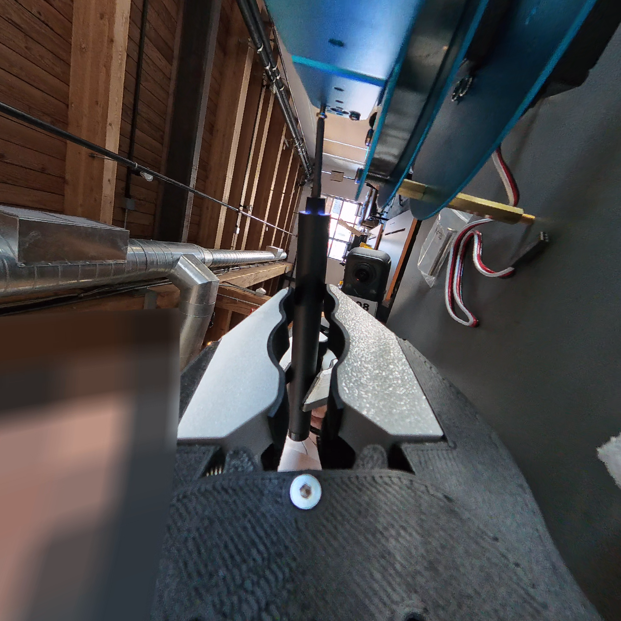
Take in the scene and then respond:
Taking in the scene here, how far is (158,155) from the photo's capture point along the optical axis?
2932mm

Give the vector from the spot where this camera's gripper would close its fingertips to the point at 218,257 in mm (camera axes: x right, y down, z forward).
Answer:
(-1267, -709, 3425)

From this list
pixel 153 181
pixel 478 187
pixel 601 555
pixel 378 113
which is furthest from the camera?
pixel 153 181

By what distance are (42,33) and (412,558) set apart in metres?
3.015

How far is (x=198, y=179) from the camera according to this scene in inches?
149.62

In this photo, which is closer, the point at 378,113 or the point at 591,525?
the point at 591,525

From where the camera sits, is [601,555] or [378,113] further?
[378,113]

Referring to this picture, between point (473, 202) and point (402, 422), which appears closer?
point (402, 422)

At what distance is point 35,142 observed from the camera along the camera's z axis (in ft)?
5.914

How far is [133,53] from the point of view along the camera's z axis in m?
2.318

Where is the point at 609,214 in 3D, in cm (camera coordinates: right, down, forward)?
(9.1, -2.9, 7.9)

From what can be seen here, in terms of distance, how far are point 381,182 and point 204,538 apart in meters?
0.117

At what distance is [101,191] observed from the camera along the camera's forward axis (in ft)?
6.706

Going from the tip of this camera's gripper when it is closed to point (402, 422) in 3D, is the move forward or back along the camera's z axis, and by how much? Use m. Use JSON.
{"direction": "back", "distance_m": 0.086}

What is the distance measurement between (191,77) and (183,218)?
145.8cm

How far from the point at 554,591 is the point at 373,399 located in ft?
0.140

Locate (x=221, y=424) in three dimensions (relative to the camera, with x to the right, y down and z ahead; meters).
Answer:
(-0.023, 0.029, 0.066)

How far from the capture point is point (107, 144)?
1978 mm

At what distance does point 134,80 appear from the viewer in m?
2.401

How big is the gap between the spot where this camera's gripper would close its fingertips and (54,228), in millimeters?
1889

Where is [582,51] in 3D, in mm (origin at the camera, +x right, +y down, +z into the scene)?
(65, -62, 62)

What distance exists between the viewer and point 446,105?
98 millimetres

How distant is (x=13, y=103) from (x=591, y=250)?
9.162 ft

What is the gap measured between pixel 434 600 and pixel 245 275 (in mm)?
5033

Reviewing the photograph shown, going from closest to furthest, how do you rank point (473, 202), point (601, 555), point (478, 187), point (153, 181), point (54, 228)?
point (601, 555), point (473, 202), point (478, 187), point (54, 228), point (153, 181)

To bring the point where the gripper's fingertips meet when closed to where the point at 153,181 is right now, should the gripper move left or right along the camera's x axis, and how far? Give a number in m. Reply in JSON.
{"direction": "left", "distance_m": 1.780}

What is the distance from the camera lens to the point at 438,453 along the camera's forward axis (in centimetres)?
6.0
